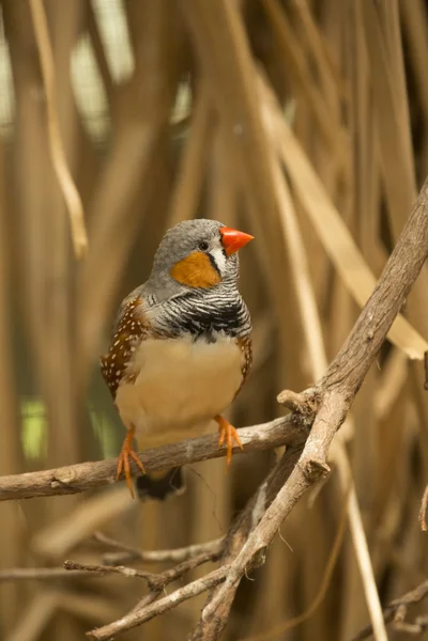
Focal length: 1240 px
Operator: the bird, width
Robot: 4.4 centimeters
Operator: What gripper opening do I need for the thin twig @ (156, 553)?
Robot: 0.4 centimeters
